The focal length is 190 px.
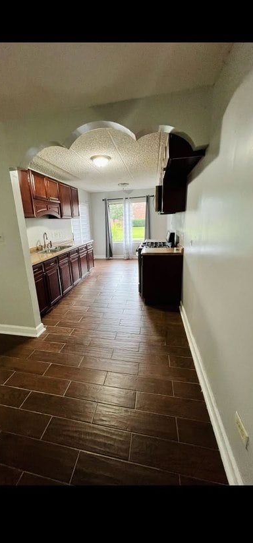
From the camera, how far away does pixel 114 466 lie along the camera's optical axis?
112cm

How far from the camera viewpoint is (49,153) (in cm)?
262

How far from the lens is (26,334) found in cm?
237

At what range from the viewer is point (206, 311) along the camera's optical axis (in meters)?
1.58

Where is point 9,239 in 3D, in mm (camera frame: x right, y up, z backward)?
(-1312, 364, -2085)

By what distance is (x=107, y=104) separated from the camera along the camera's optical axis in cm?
153

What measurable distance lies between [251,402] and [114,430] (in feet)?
2.93

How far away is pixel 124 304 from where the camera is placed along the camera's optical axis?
3093 millimetres

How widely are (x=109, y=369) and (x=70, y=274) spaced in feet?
7.23

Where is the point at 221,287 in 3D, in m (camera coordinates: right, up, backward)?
(0.58, -0.10, -1.23)

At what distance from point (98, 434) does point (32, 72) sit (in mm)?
2395

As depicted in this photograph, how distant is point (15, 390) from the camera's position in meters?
1.61

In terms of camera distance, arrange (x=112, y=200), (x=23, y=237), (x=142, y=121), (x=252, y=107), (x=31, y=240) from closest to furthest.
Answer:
(x=252, y=107) < (x=142, y=121) < (x=23, y=237) < (x=31, y=240) < (x=112, y=200)

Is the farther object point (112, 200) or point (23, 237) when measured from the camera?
point (112, 200)

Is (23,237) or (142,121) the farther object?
(23,237)

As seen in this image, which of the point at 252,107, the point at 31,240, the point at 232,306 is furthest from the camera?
the point at 31,240

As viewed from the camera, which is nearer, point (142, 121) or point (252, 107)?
point (252, 107)

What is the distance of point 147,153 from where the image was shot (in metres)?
2.91

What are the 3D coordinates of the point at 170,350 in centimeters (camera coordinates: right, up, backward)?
(45, -81, -206)

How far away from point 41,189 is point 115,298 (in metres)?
2.17

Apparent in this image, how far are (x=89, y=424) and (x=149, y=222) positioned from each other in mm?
5348

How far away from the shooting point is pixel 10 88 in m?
1.33

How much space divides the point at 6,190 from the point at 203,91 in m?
1.96
